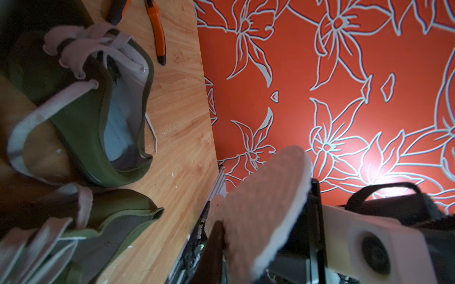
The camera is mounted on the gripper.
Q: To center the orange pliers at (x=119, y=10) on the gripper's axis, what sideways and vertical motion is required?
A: Shift 16.5cm to the left and 14.0cm up.
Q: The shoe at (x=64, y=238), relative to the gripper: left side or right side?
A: For the shoe at (x=64, y=238), it's left.
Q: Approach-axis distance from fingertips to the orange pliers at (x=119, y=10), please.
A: I'd say 22.9cm.
